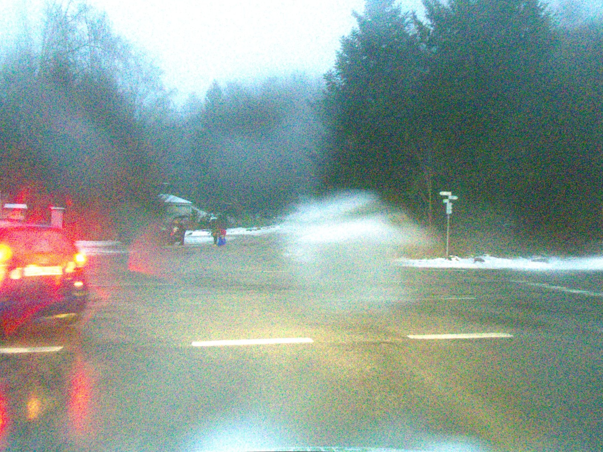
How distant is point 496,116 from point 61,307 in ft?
112

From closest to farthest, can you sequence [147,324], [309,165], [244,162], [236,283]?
[147,324] < [236,283] < [309,165] < [244,162]

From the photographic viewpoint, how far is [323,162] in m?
43.0

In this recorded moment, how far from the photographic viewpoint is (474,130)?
38.3 m

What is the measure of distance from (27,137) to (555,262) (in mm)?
35621

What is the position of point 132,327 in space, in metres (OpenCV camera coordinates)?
(-2.45, 1.41, 8.82)

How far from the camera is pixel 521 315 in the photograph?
10.2m

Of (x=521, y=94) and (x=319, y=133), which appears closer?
(x=521, y=94)

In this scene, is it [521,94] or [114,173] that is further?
[114,173]

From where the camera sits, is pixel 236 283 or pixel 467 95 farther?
pixel 467 95

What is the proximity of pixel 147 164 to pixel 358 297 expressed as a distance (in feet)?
113

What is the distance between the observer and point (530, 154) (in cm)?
3793

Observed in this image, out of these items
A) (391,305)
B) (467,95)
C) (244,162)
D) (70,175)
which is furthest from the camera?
(244,162)

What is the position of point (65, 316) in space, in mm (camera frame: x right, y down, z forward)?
(-3059, 1123, 7858)

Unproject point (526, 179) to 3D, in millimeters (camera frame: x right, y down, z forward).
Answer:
(13230, -2616, 35995)

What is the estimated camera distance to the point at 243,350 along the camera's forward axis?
24.7ft

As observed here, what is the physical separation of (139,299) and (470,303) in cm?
635

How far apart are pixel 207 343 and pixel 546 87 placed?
3911cm

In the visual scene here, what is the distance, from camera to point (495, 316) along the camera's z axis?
10.1m

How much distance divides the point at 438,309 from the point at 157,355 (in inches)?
217

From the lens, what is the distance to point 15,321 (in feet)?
24.1

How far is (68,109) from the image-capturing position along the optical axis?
37.4m

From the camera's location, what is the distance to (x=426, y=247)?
89.6 ft
